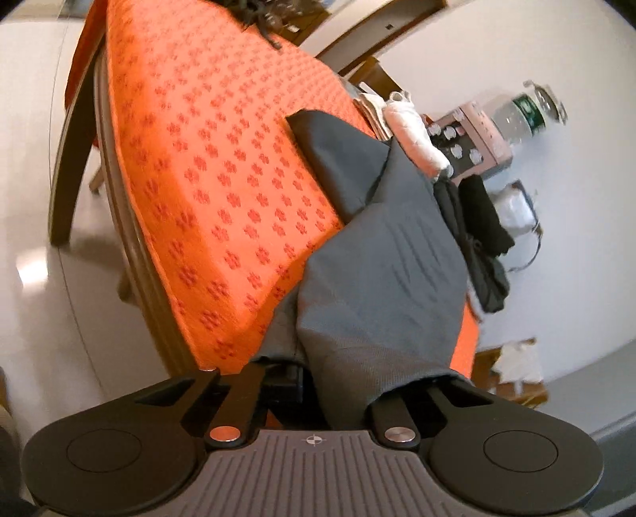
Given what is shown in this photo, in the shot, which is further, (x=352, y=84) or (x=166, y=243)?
(x=352, y=84)

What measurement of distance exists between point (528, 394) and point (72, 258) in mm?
1587

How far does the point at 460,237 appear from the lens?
0.625 meters

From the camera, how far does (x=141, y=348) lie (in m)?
0.788

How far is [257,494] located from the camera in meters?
0.042

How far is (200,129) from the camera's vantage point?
0.642ft

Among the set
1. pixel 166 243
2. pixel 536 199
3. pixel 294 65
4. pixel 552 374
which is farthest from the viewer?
pixel 552 374

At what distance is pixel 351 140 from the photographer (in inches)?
12.16

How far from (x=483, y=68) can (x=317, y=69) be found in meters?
0.996

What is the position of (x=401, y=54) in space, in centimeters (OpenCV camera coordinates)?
(44.5, -113.2, 115.6)

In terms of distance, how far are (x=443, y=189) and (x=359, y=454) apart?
0.703 m

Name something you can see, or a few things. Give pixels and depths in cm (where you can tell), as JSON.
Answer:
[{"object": "shiny pale floor", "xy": [35, 302]}, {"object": "grey garment", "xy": [381, 278], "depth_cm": 23.7}, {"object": "orange tablecloth", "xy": [222, 167], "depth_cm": 19.9}]

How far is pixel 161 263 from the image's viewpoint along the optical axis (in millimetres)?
159

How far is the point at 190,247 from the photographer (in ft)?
0.521

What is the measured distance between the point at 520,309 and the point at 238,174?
1.379 metres

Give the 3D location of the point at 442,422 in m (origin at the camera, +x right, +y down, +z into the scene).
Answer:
(0.032, 0.036, 0.063)

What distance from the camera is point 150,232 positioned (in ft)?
0.524
